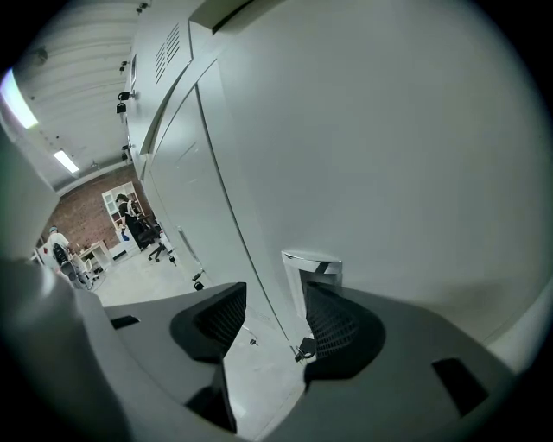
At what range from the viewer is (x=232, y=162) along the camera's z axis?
0.084 m

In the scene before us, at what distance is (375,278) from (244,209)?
100mm

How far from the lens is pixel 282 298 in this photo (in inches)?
5.24

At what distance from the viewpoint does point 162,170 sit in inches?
6.89

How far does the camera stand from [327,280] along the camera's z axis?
9.8cm

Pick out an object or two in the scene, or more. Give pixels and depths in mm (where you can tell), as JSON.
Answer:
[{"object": "pale grey steel locker door", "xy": [415, 173]}, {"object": "small bright metal pull handle", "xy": [314, 268], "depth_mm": 83}, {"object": "dark key", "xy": [302, 350]}]

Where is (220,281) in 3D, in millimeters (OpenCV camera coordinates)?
(-113, 133, 244)

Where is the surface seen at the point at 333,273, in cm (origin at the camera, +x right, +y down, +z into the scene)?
(3.8, 3.6, 7.6)

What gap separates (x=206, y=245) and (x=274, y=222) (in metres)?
0.149

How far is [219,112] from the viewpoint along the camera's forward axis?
70 millimetres

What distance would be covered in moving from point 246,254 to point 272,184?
0.082m

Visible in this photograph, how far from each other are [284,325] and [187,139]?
27.8 cm

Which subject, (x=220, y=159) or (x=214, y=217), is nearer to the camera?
(x=220, y=159)

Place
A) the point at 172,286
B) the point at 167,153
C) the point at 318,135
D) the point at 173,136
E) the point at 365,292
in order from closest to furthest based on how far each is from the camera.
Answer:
the point at 318,135 < the point at 365,292 < the point at 173,136 < the point at 167,153 < the point at 172,286

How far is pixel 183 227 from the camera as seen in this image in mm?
225

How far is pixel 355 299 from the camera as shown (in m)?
0.063

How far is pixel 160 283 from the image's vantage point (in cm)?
126.8

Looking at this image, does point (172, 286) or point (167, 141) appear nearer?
point (167, 141)
